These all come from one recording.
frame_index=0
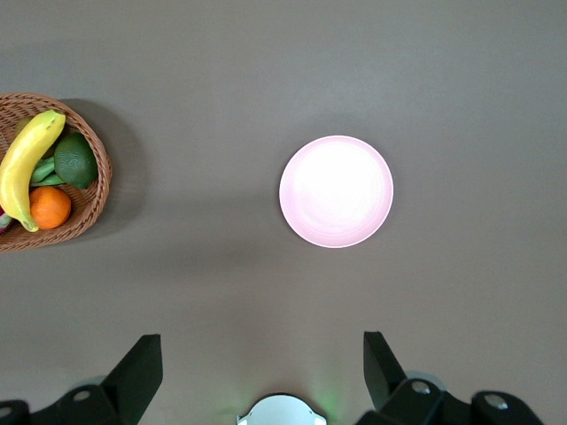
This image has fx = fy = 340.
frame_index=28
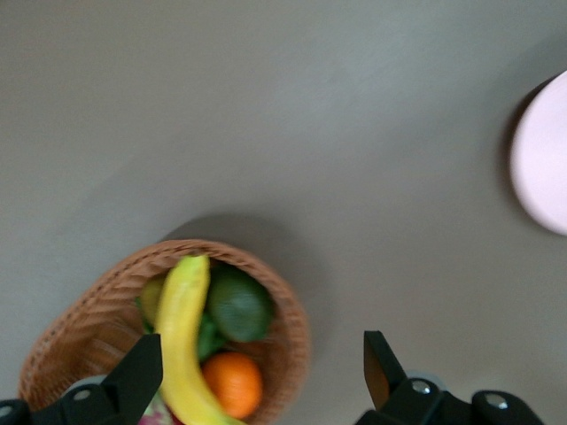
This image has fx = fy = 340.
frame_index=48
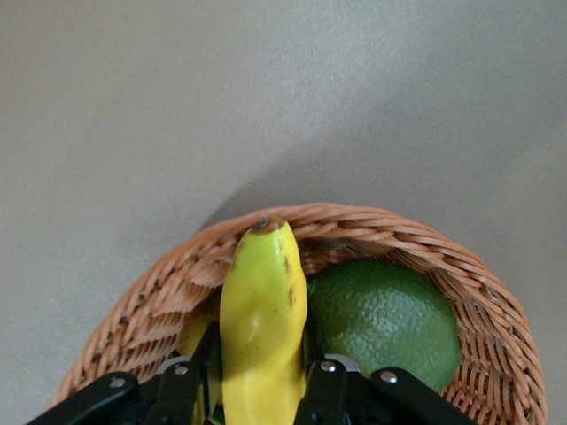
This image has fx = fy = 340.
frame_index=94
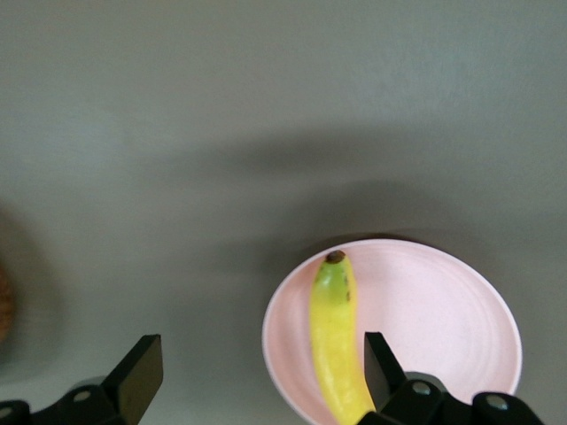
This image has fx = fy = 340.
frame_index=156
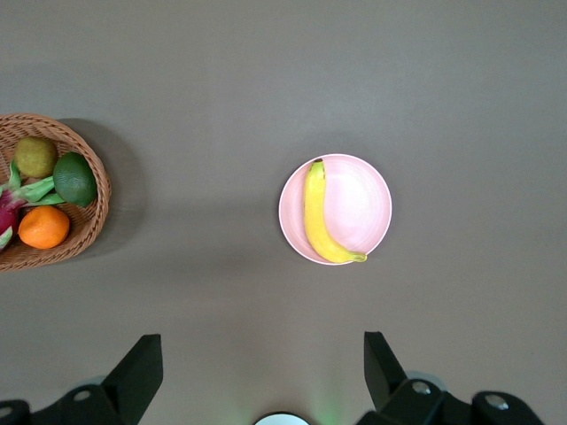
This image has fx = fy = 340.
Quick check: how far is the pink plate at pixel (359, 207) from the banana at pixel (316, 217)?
Approximately 8.6 cm.
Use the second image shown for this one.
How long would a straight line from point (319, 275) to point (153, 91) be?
Approximately 29.0 cm.
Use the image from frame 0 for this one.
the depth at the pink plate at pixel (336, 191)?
Approximately 61.5 cm.
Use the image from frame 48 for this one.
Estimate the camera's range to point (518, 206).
Approximately 23.6 cm.
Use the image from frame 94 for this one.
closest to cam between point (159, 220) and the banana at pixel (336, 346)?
The banana at pixel (336, 346).
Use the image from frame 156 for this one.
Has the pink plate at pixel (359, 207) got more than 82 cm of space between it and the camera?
No.
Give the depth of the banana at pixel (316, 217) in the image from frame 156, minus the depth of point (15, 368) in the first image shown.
-11.7 cm.
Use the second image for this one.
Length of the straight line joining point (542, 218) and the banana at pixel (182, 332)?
Approximately 41.9 cm.
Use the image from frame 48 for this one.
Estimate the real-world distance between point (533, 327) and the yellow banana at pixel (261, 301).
Approximately 22.9 cm.
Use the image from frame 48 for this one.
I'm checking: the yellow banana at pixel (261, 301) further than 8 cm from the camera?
Yes.
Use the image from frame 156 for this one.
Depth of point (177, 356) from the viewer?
Approximately 68.2 cm.
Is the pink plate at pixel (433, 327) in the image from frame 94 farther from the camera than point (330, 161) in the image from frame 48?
Yes.
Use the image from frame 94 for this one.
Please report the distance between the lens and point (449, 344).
Approximately 28.1 cm.
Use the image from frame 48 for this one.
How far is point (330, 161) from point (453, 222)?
Approximately 9.6 cm.
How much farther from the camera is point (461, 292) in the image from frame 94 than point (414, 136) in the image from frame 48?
3.9 cm.
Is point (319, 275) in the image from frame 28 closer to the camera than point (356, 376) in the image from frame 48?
No.
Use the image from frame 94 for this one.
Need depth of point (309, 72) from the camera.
Approximately 25.0 cm.
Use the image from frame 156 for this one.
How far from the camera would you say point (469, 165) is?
Approximately 60.9 cm.
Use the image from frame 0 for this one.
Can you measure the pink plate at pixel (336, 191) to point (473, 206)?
Approximately 25.3 cm.
